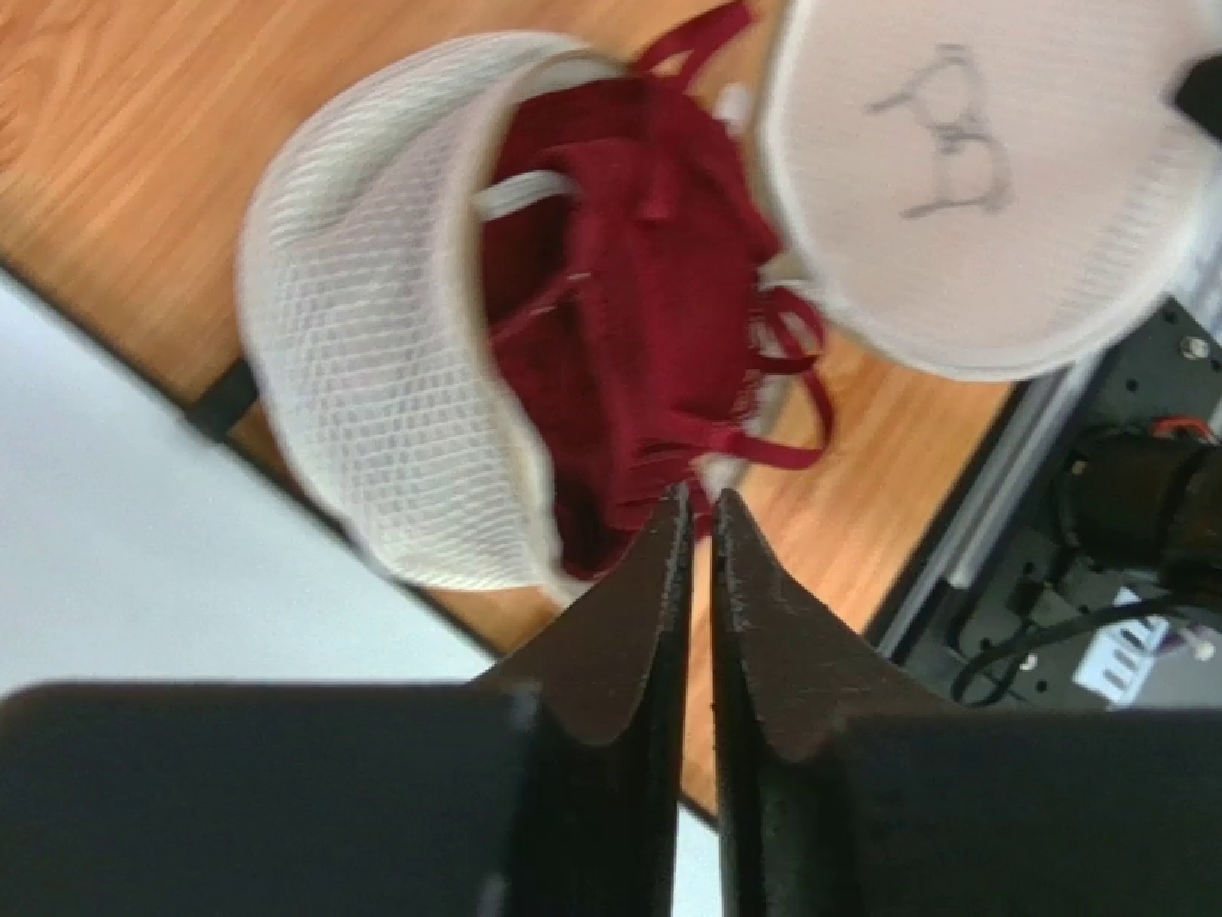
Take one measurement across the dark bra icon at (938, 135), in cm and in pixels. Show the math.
True size ≈ 4.0 cm
Endpoints: (917, 71), (962, 207)
Size in pixels = √((962 - 917)² + (207 - 71)²) = 143 px
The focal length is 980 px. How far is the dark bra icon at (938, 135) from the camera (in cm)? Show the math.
Depth = focal length × true size / size in pixels = 980 × 4.0 / 143 = 27.4 cm
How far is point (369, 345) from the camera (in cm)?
24.4
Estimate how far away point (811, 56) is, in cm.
26.8
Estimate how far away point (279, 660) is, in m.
0.285
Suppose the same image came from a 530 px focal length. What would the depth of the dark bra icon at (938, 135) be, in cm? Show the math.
Depth = focal length × true size / size in pixels = 530 × 4.0 / 143 = 14.8 cm
